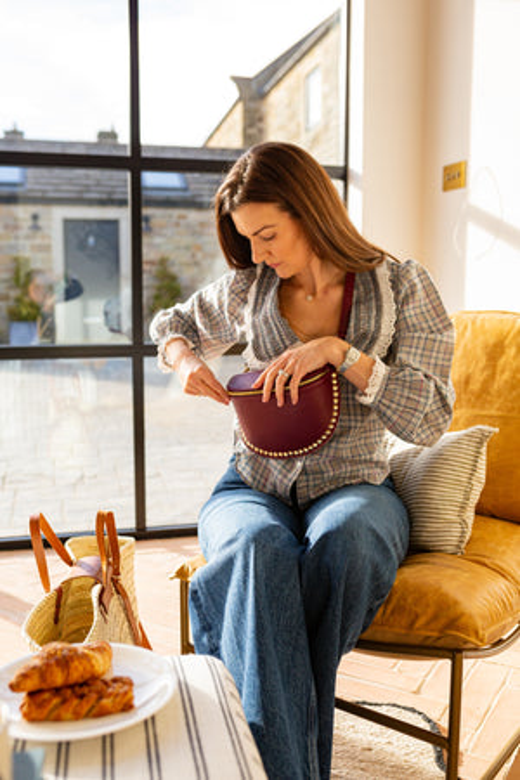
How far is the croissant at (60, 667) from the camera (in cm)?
105.1
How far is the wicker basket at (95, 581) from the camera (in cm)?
157.2
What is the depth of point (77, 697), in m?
1.021
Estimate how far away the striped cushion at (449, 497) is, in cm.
175.6
